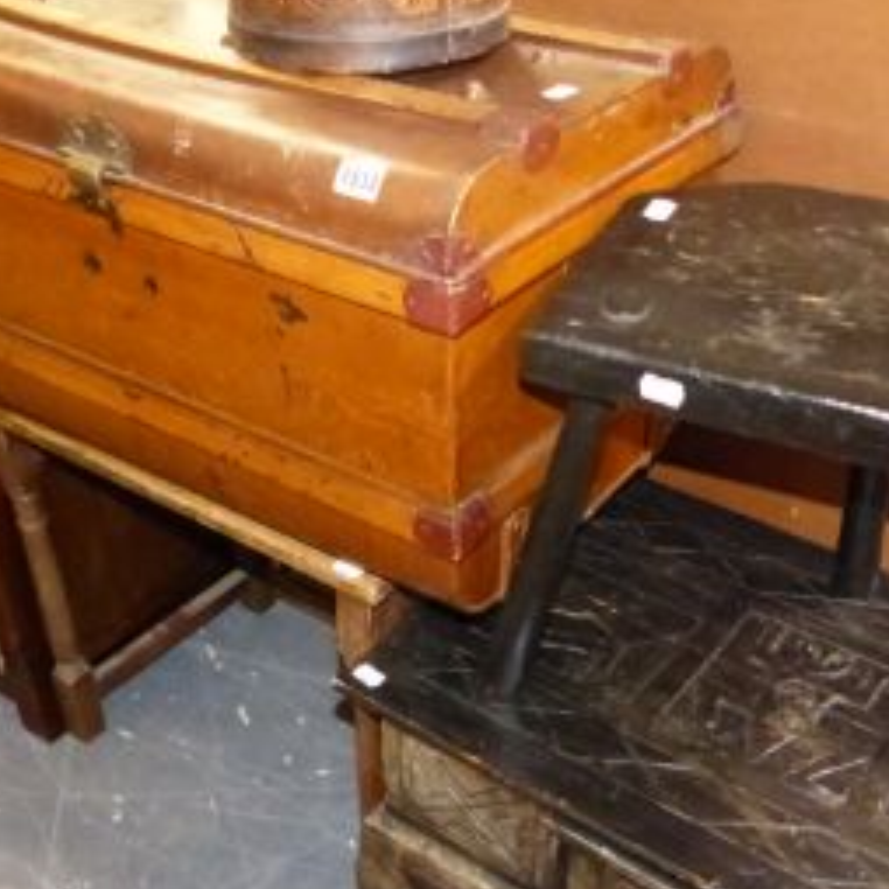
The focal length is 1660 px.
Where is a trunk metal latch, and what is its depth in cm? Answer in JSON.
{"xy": [96, 162], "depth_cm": 130.3}
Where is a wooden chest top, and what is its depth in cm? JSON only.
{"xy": [281, 134], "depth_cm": 122.6}
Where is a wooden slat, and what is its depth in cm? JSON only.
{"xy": [211, 57], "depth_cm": 131.6}
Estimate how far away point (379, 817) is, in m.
1.517
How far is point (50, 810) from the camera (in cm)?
189.1
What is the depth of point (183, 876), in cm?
181.0
